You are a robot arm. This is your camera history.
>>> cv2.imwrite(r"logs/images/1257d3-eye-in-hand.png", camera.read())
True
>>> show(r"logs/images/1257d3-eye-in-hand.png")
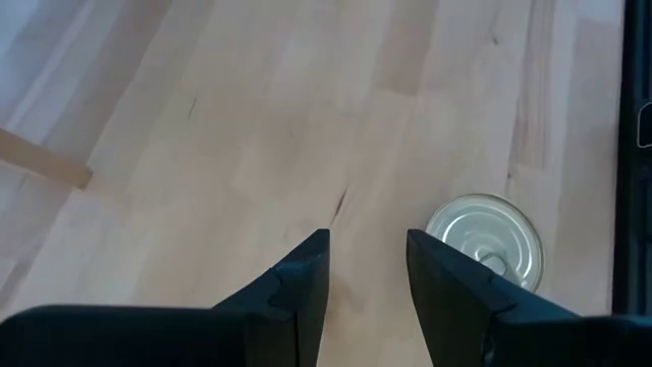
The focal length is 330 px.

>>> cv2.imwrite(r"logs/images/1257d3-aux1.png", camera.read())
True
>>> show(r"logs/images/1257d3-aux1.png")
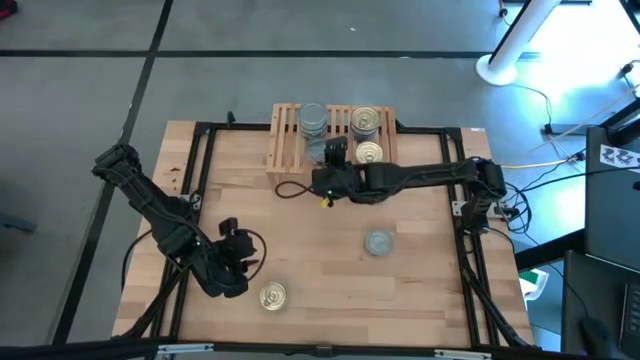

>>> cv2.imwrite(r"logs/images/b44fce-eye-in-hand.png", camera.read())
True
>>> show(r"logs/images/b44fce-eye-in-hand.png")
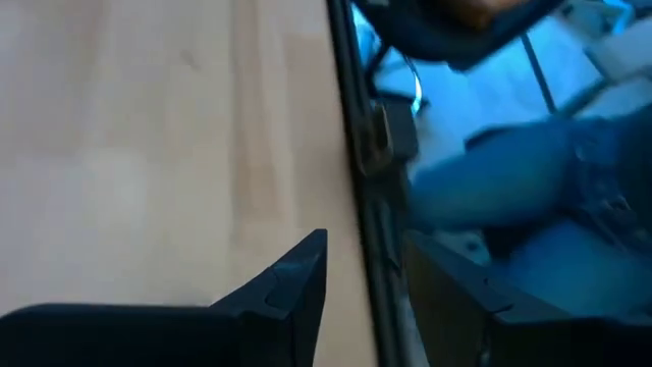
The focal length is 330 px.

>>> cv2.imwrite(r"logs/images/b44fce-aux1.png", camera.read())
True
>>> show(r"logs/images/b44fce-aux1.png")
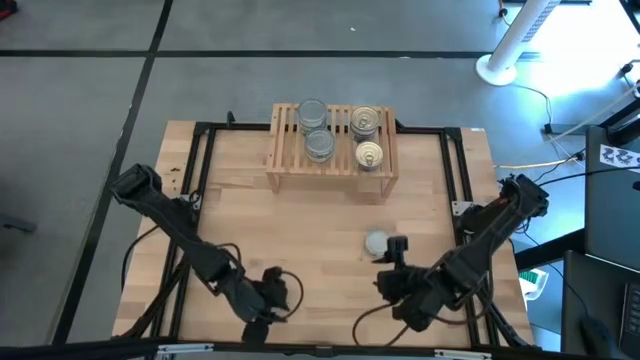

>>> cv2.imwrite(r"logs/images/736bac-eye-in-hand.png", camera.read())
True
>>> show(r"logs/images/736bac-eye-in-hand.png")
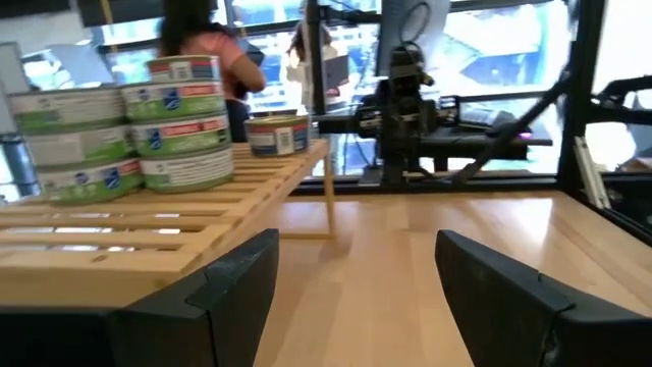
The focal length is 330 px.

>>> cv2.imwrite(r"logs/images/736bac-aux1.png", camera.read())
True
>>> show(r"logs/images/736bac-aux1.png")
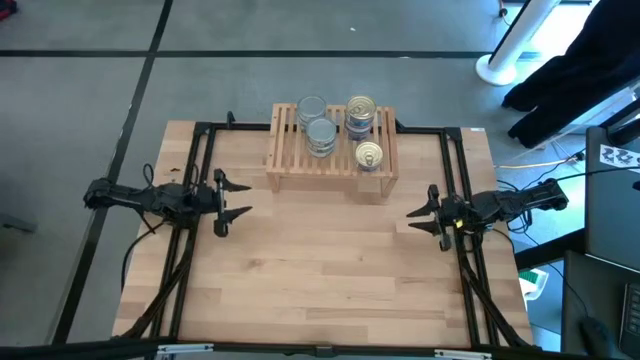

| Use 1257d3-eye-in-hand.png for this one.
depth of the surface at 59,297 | 0.27 m |
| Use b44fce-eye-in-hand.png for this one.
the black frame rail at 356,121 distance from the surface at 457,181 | 0.47 m |
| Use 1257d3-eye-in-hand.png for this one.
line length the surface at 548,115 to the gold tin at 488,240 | 0.16 m |
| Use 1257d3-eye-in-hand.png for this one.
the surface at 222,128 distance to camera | 0.31 m |
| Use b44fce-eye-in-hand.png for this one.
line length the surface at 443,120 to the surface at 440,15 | 0.64 m |
